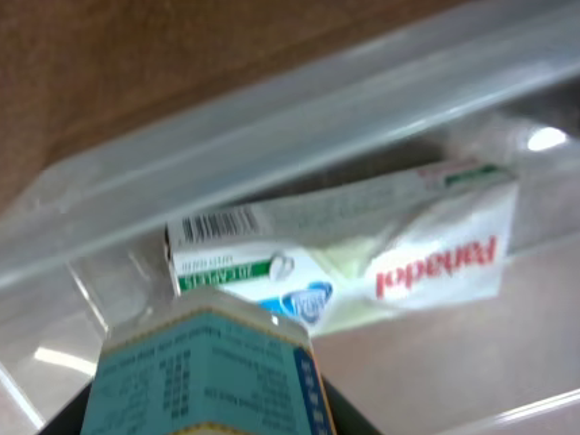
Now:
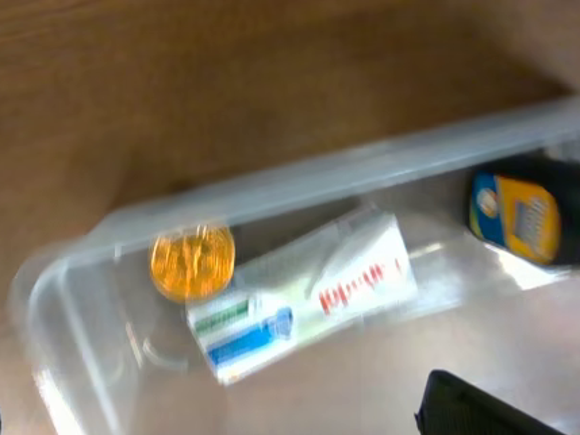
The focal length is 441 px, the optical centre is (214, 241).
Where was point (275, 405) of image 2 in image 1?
hidden
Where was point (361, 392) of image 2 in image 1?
[416, 373]
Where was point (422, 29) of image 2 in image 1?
out of view
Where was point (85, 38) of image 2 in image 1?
out of view
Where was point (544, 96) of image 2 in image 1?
out of view
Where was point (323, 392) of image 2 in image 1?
[367, 378]
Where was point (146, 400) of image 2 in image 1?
hidden
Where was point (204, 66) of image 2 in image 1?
out of view
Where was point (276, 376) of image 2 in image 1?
hidden
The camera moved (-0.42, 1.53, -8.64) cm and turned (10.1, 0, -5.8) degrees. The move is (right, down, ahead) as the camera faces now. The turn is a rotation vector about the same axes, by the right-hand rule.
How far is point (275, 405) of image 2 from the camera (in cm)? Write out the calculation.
In image 1: hidden, so can't triangulate
Depth ≈ 29.7 cm
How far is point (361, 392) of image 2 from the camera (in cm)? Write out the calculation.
In image 1: (416, 373)
Lens distortion: small
With the camera's turn undone = (416, 373) rotated by (-10.1, 0, 5.8) degrees = (412, 485)
Shift in y = 485 - 392 = 93 px
Pixels from centre = 485 - 241 = 244 px
Depth = (focal length · move down - pixels from centre · move ahead) / shift = (441 · 1.53 - 244 · (-8.64)) / 93 = (674.73 - (-2108.16)) / 93 = 2782.89 / 93 = 29.9 cm
